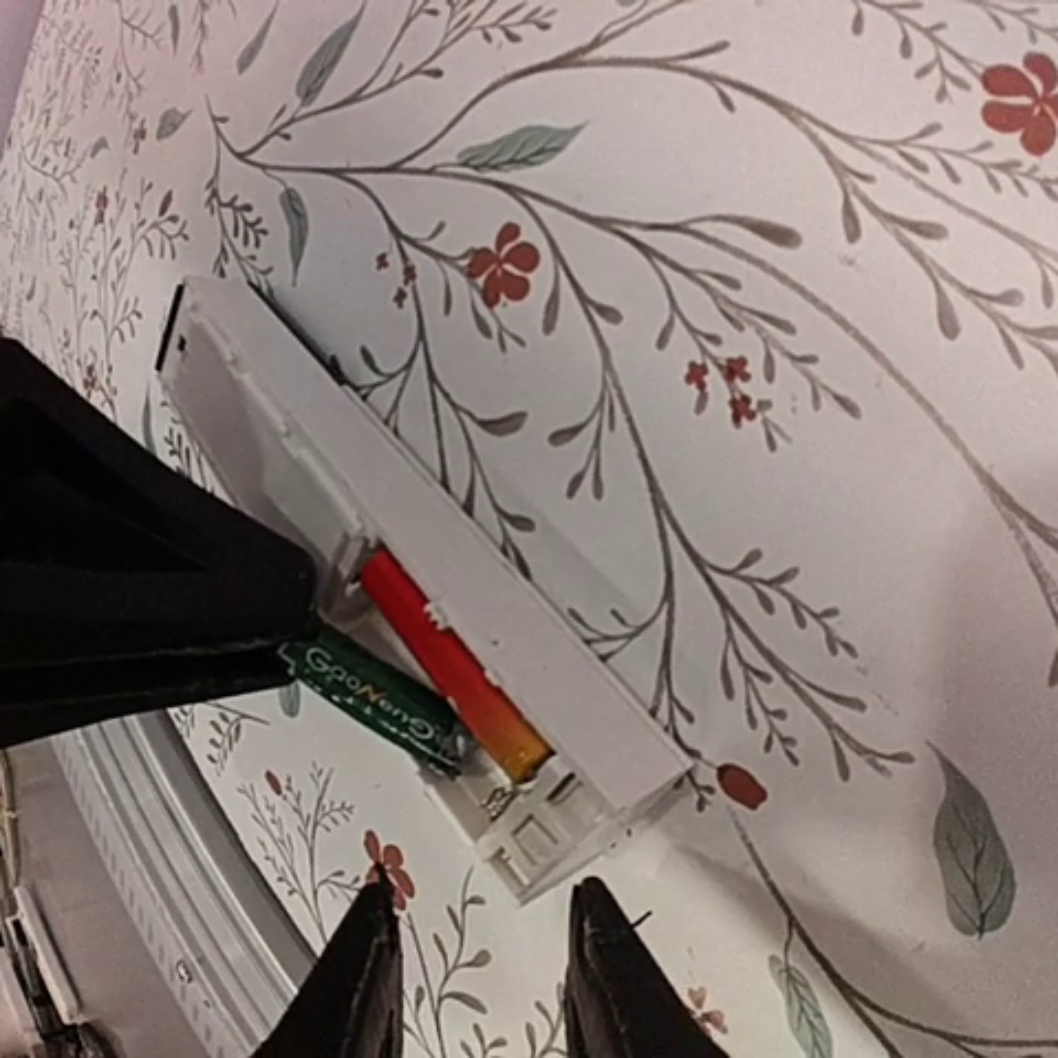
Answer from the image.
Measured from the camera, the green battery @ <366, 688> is 115 millimetres away.
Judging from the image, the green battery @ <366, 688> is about 31 millimetres long.
